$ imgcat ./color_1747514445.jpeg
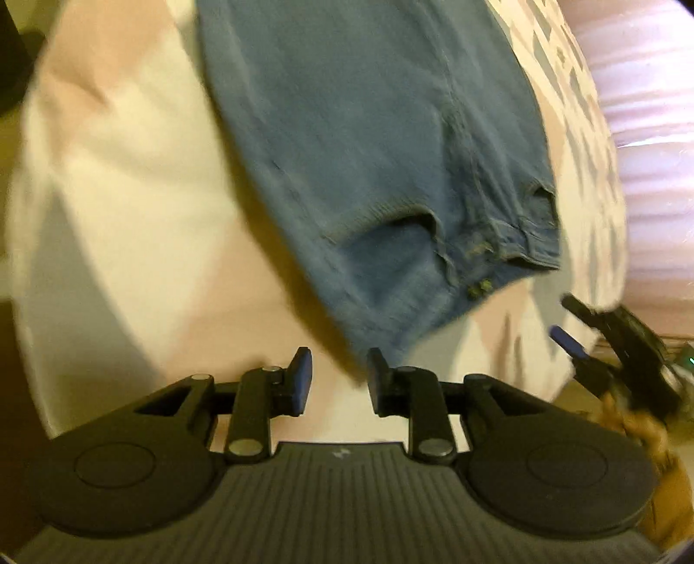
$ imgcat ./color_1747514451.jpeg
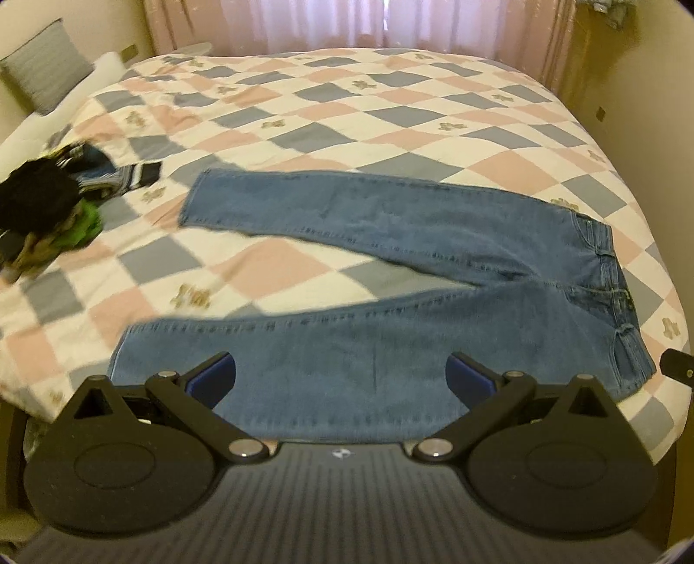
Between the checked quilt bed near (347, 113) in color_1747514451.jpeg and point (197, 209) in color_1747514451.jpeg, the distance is 47.3 centimetres.
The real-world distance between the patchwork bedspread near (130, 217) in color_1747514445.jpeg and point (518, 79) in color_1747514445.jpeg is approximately 51.8 centimetres.
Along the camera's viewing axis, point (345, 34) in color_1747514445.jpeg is 22.5 centimetres out.
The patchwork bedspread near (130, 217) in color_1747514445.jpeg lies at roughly 17.3 centimetres from the camera.
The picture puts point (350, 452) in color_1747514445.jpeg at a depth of 6.2 centimetres.
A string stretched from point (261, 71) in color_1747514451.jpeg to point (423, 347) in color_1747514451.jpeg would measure 110.7 centimetres.
